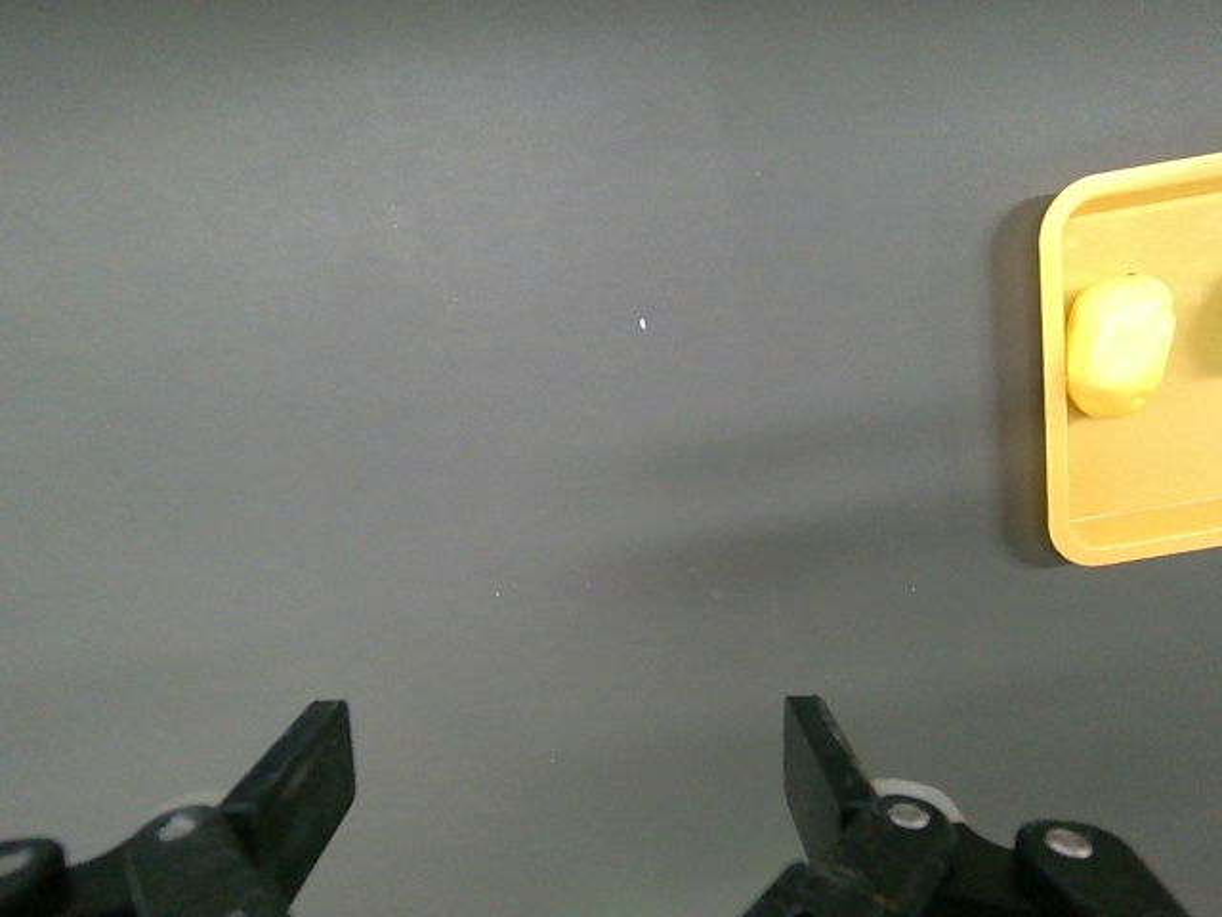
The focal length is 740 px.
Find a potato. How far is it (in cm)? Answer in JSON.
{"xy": [1121, 344], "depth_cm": 45.9}
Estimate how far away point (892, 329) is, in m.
0.503
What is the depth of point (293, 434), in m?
0.510
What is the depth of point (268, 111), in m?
0.465
